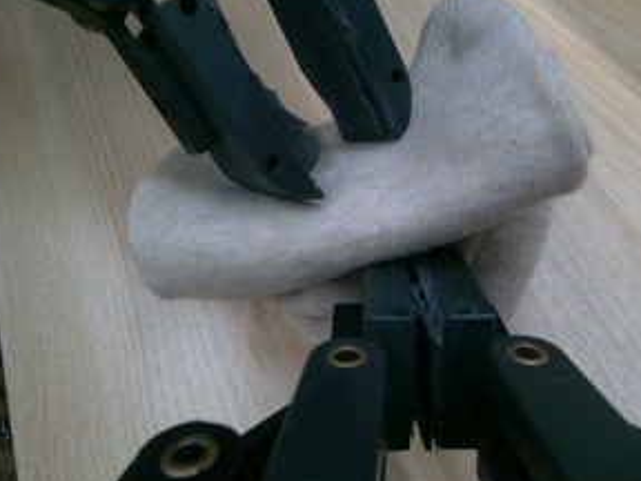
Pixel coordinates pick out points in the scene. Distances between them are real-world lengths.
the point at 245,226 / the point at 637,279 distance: 93 mm
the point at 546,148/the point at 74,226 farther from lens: The point at 74,226
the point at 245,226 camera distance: 89 mm
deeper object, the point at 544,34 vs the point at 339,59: The point at 544,34
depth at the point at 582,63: 144 mm
